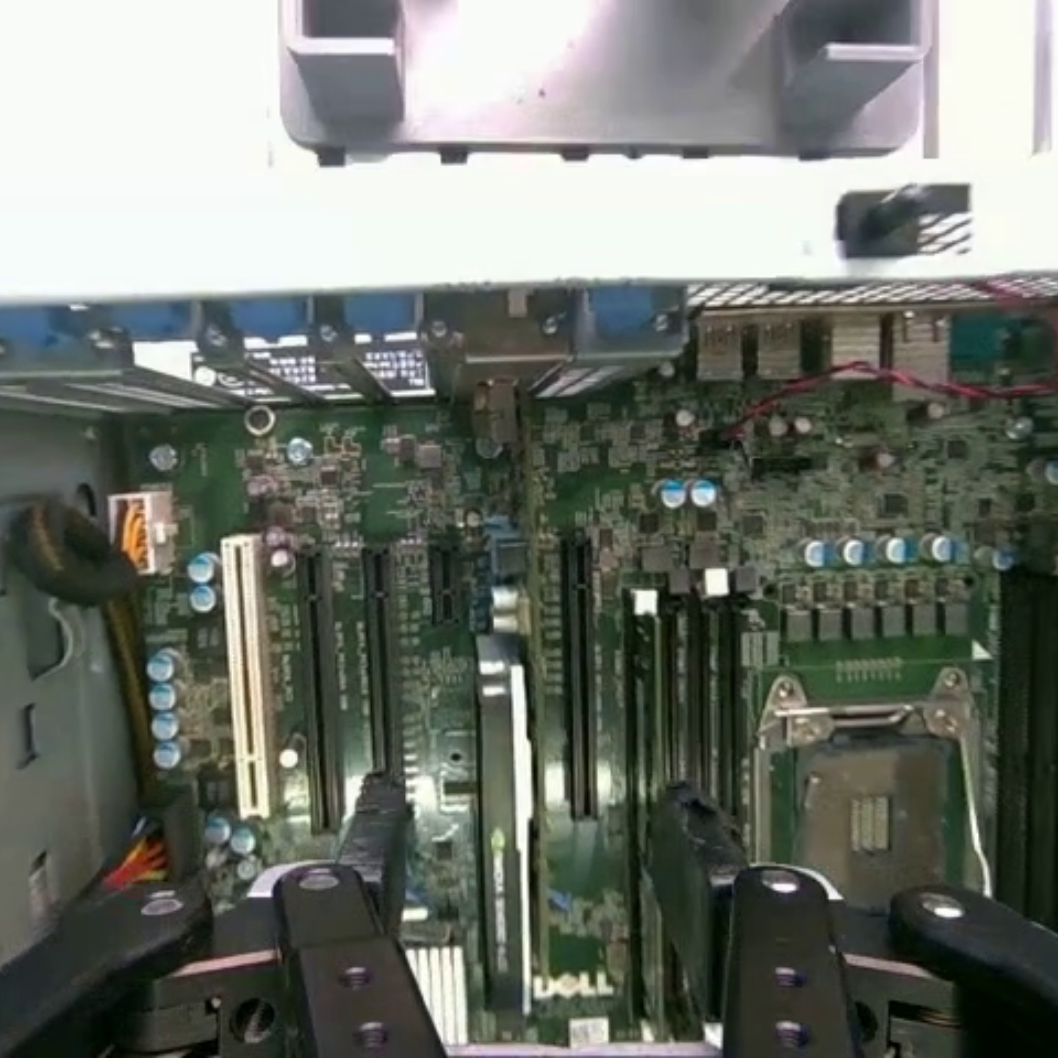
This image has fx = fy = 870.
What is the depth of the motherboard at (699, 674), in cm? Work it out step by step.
Physical size ≈ 27.5 cm
Endpoints: (152, 729), (1005, 644)
Size in the image = √((1005 − 152)² + (729 − 644)²) = 857 px
Depth = focal length × physical size ÷ size in the image = 870 × 27.5 ÷ 857 = 27.9 cm
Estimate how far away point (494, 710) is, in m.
0.205
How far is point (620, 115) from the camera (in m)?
0.280
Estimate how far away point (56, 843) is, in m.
0.225
